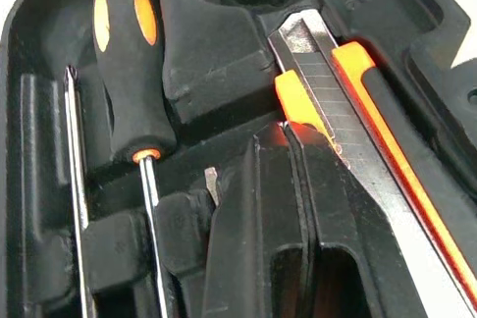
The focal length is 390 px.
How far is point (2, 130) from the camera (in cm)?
12.8
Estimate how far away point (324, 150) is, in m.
0.086
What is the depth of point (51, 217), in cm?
11.8
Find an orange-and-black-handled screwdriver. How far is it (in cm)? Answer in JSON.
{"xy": [128, 41], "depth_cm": 13.5}
